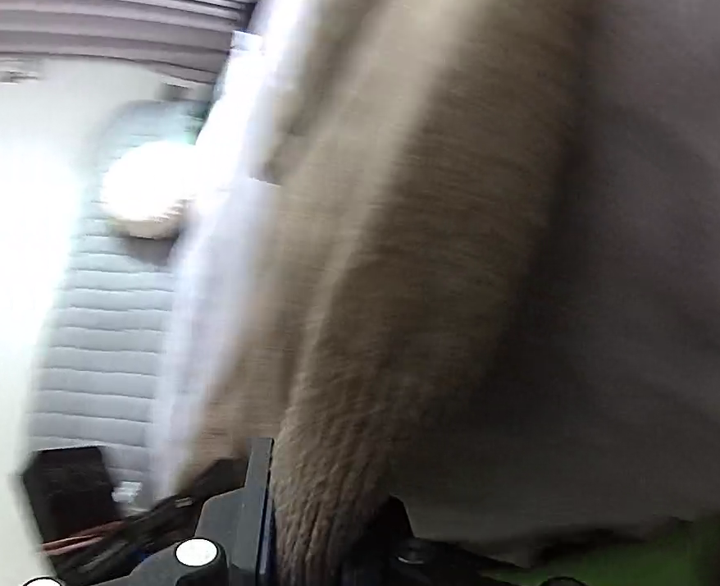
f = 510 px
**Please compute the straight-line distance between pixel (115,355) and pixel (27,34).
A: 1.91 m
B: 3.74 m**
A

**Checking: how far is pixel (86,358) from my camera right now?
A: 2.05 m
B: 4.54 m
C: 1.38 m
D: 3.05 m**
C

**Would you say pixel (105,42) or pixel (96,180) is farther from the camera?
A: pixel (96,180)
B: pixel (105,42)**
B

